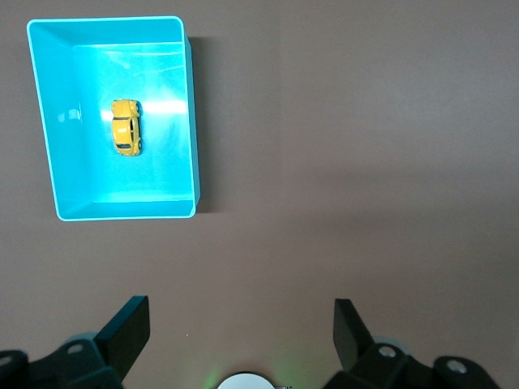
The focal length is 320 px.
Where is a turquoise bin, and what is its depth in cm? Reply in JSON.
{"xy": [91, 62], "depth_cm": 58.5}
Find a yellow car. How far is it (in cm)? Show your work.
Position in the image: (125, 126)
Edges: (124, 99), (128, 155)
Size in pixels = √((128 − 124)² + (155 − 99)²) = 56 px
Actual size ≈ 10.4 cm
Distance = focal length × actual size / size in pixels = 320 × 10.4 / 56 = 59.4 cm
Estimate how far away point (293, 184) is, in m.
0.634
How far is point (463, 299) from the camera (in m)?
0.692
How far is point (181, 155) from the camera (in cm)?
62.2
